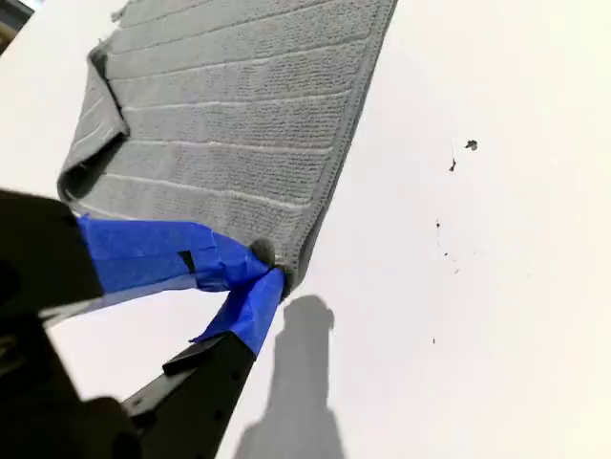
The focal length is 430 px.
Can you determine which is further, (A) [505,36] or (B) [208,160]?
(B) [208,160]

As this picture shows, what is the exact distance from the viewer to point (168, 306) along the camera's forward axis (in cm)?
20.5

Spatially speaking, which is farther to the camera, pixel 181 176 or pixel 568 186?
pixel 181 176

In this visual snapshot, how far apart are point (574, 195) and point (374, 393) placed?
0.08m

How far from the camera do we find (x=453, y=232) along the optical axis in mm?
131

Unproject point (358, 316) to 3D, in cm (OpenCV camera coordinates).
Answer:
(1.6, 2.9, 14.1)

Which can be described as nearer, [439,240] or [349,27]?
[439,240]

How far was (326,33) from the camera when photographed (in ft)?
0.68

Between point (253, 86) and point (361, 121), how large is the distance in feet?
0.27

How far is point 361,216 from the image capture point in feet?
0.51

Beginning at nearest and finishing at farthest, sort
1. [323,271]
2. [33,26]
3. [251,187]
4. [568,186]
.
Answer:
[568,186], [323,271], [251,187], [33,26]

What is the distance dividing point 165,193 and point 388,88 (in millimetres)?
138

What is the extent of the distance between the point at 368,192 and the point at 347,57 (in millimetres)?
70

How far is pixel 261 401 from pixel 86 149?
24.8 cm

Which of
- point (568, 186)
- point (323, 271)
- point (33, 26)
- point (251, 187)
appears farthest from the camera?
point (33, 26)

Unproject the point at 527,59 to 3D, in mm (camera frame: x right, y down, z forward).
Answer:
(68, -53, 135)

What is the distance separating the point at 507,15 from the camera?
5.70 inches

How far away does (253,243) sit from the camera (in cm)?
18.1

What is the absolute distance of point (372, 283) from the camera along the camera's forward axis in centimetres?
14.2

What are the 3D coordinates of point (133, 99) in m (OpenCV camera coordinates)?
(-0.128, -0.094, 0.317)

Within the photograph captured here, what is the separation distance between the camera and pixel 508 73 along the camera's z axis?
5.41 inches

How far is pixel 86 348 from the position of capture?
0.23m

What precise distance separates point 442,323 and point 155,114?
0.779 ft
